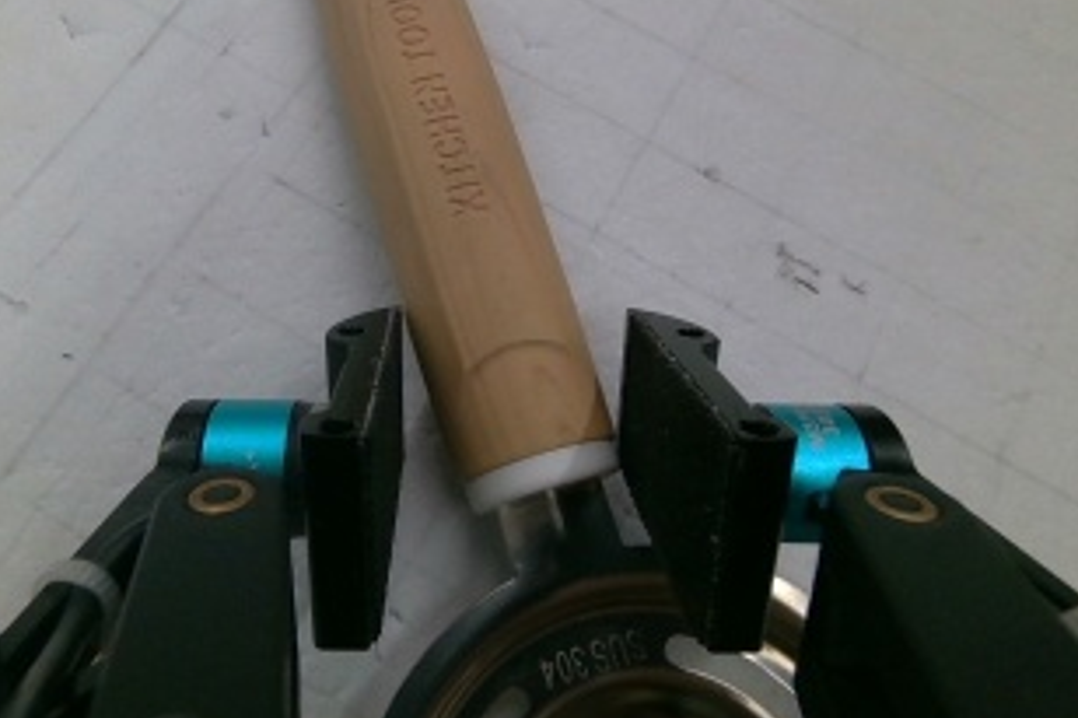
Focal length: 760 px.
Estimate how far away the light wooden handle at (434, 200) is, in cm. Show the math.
True size ≈ 1.9 cm
Endpoints: (378, 219), (525, 172)
Apparent size = √((525 − 378)² + (219 − 172)²) = 154 px
Depth = focal length × true size / apparent size = 760 × 1.9 / 154 = 9.4 cm
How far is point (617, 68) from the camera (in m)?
0.131
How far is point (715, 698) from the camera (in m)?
0.084
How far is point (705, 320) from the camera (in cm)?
11.9
